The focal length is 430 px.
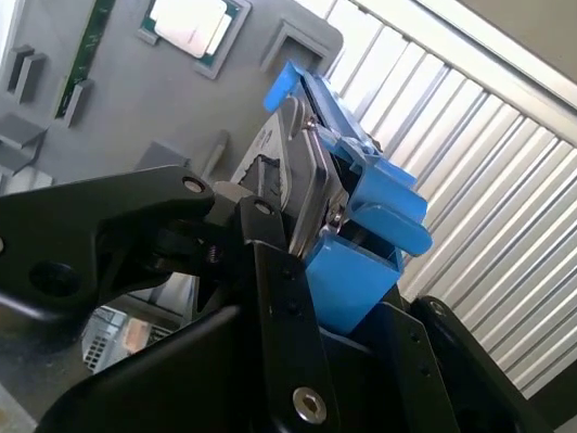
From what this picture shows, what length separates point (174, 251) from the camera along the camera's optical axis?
106 mm

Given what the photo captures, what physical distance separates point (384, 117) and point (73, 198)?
0.313 metres

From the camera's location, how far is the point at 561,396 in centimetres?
116.2

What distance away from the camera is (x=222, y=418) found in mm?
66

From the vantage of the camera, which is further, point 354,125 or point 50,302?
point 354,125

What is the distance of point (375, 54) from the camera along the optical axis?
13.32 inches

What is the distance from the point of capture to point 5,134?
1.057 ft

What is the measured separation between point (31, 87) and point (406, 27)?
294 millimetres

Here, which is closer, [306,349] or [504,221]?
[306,349]

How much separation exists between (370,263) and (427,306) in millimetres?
28

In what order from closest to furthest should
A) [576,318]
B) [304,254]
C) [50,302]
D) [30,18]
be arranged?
1. [50,302]
2. [304,254]
3. [30,18]
4. [576,318]

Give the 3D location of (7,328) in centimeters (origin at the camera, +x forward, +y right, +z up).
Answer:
(6.1, -4.1, -1.6)

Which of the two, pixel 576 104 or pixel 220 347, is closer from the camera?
pixel 220 347

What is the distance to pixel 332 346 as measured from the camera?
0.098 metres

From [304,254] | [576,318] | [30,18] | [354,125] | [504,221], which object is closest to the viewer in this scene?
[304,254]

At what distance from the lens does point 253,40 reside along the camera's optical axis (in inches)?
12.70

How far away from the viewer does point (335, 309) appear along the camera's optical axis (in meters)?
0.112

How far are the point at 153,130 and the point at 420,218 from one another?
28.3 centimetres

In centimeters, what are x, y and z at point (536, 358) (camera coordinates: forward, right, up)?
(49.0, 28.1, -16.1)

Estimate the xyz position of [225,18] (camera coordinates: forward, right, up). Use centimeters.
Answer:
(31.0, -4.6, 14.3)

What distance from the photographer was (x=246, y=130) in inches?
13.97

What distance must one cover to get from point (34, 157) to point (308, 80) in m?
0.264

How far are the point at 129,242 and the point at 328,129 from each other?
96 millimetres
